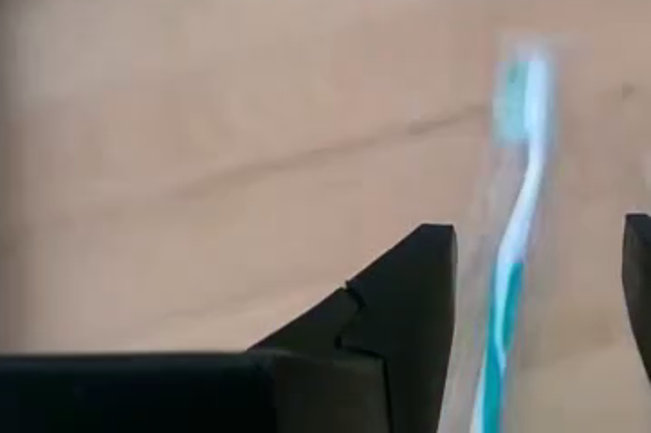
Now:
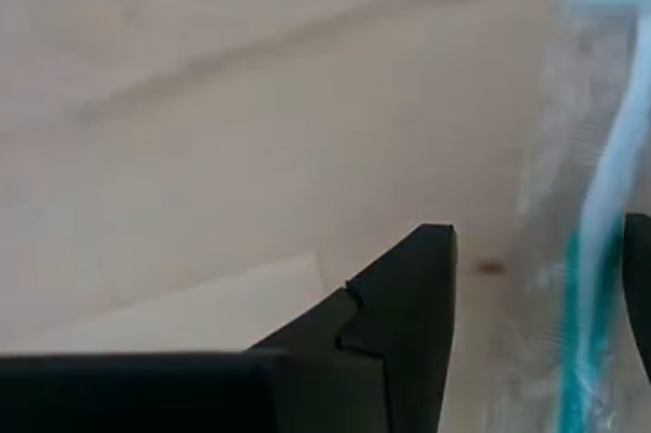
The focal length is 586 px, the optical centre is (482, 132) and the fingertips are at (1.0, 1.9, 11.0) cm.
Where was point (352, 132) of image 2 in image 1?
[350, 213]
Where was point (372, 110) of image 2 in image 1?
[364, 200]
